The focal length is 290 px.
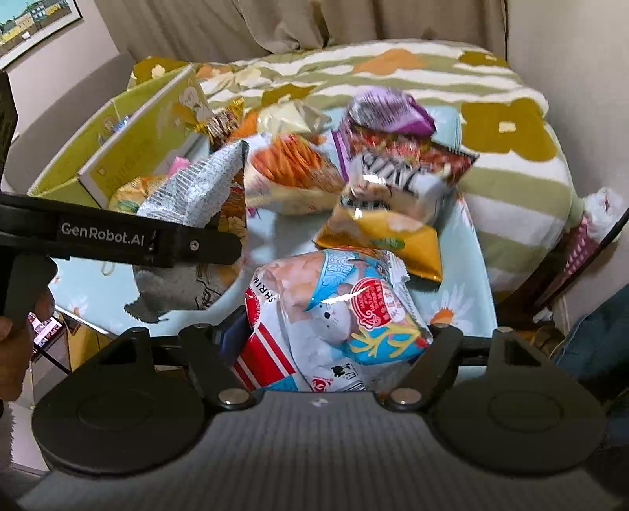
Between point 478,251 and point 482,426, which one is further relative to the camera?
point 478,251

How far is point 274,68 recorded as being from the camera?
3.459 ft

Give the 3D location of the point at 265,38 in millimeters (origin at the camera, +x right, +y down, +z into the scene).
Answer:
(-250, -970, 1124)

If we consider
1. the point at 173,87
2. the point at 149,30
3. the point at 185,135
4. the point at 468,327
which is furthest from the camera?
the point at 149,30

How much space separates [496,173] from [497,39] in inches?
40.49

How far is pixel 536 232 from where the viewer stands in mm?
467

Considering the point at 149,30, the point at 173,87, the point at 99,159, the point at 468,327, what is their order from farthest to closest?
the point at 149,30
the point at 173,87
the point at 99,159
the point at 468,327

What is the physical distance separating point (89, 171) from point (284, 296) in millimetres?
310

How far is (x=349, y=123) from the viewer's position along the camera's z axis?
25.7cm

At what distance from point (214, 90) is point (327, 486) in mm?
1303

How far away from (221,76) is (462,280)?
127.5 centimetres

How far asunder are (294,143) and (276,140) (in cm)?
1.7

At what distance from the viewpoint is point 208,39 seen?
125.0cm

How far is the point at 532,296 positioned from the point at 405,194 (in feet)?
2.65

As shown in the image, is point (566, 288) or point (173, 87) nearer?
point (173, 87)

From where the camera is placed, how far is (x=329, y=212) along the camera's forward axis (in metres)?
0.28

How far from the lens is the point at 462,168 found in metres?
0.19

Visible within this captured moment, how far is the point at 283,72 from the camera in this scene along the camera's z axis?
1039mm

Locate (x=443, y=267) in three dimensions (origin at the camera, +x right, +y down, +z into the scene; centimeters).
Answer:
(9.0, 1.8, 19.8)

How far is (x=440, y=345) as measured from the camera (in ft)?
0.27

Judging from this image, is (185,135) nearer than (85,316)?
No

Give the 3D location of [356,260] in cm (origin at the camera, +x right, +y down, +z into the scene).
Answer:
(1.5, 0.7, 11.7)

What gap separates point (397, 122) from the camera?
0.24m
